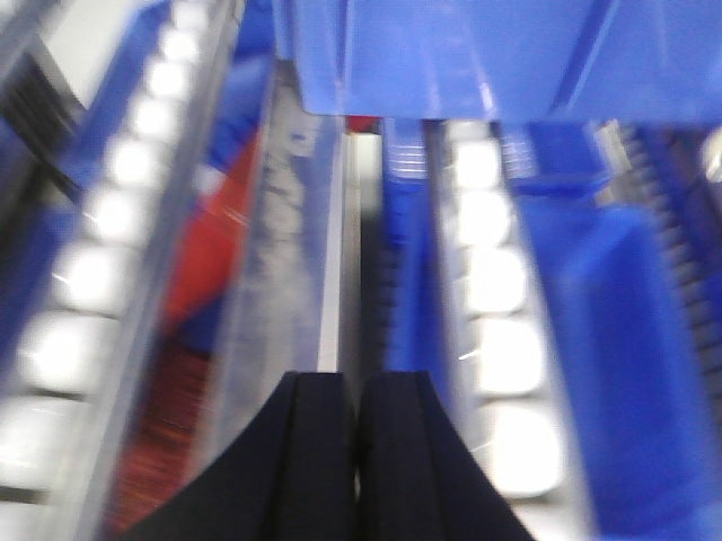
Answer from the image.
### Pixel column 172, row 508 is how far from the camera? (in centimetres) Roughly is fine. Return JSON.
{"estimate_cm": 7}

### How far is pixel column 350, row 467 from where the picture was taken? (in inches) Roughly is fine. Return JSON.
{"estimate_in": 3}

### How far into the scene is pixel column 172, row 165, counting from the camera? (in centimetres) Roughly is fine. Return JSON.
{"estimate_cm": 30}

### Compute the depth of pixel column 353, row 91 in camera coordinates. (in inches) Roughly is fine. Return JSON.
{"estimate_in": 11}

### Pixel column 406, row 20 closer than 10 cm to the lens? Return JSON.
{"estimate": false}

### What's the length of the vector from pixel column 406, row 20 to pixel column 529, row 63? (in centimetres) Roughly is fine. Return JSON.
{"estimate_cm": 7}

